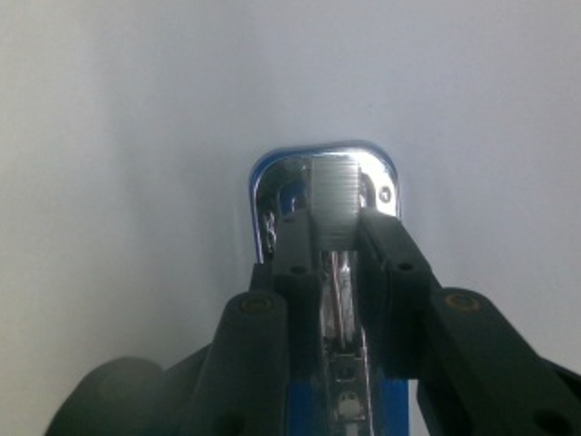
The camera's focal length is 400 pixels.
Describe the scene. A wrist camera looks down at a plain, pale surface. Two dark gripper fingers reach in from the bottom, over a blue and shiny metal object that looks like an open stapler. A ridged silver strip sits between the fingertips.
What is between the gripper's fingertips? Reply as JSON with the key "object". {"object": "ridged silver strip, likely staples"}
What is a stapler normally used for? Fastening sheets of paper together
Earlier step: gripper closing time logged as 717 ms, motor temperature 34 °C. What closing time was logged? 717 ms
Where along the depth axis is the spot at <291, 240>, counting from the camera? Roughly 92mm from the viewpoint.
